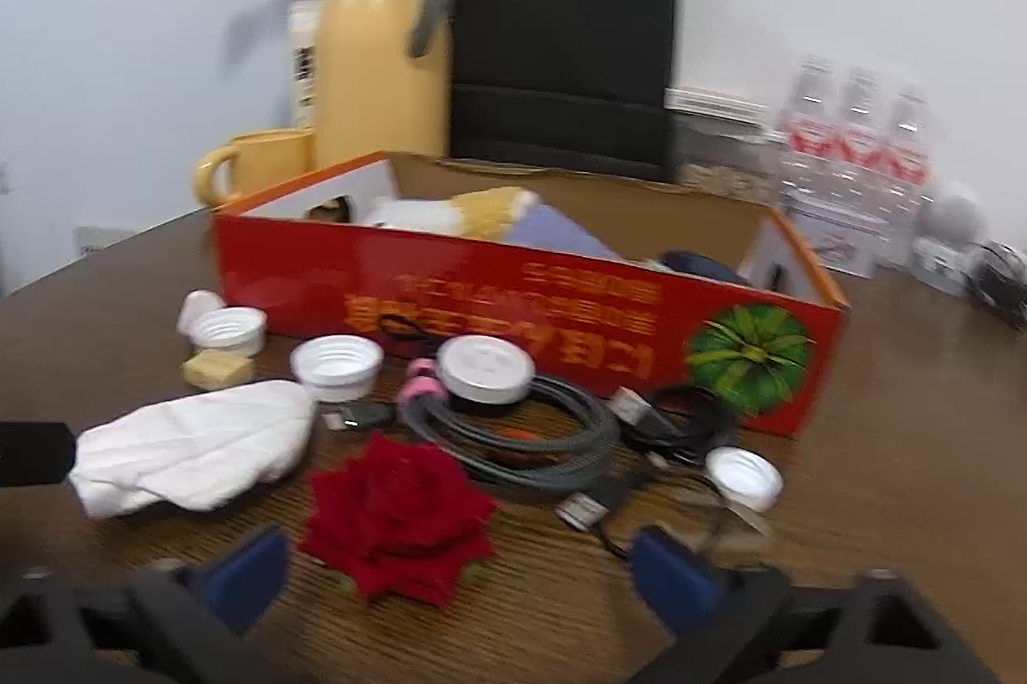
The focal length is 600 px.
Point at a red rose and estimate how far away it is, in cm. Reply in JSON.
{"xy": [401, 519], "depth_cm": 17.2}
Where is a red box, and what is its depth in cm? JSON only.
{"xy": [543, 301], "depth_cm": 26.8}
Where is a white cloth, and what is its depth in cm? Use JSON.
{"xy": [195, 442], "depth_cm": 21.7}
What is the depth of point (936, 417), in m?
0.286
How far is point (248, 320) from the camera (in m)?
0.311
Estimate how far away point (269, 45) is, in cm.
78.7
